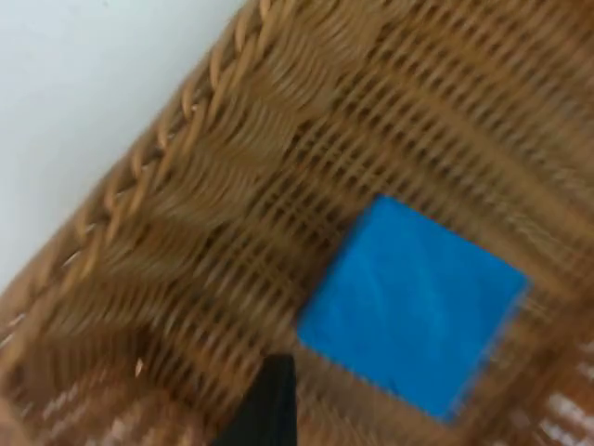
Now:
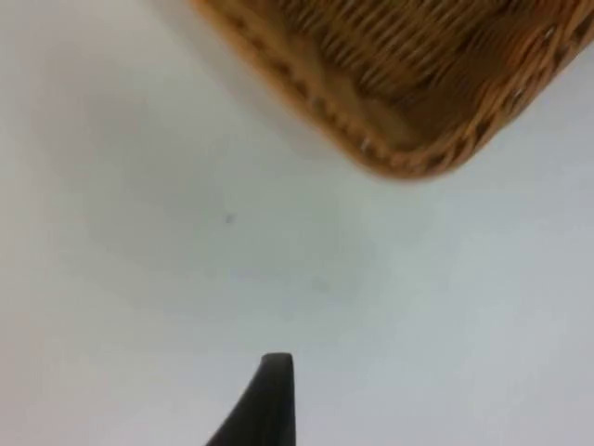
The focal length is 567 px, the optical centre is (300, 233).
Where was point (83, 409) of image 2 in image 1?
out of view
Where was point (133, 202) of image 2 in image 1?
out of view
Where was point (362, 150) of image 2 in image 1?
out of view
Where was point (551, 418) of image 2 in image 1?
out of view
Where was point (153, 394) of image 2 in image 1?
out of view
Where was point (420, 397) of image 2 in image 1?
out of view
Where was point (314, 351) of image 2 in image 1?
out of view
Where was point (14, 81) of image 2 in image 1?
out of view
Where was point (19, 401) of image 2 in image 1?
out of view
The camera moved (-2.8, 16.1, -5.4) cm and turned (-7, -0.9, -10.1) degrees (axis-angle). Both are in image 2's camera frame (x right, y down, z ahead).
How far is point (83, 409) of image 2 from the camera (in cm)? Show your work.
In image 1: out of view, so can't triangulate
Depth by eye ≈ 28.5 cm
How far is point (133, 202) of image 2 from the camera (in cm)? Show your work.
In image 1: out of view, so can't triangulate
Depth by eye ≈ 28.6 cm
